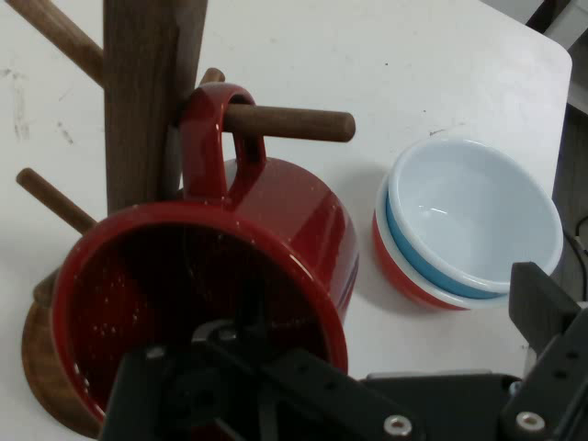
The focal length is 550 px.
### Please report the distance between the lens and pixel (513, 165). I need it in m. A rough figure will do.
About 0.48 m.

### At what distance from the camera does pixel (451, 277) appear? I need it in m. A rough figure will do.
I'd say 0.40 m.

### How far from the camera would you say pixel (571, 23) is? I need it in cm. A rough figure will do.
Looks like 116 cm.

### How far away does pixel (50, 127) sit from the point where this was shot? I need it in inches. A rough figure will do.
Depth: 19 in.

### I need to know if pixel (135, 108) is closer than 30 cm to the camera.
yep

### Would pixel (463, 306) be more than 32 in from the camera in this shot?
nope

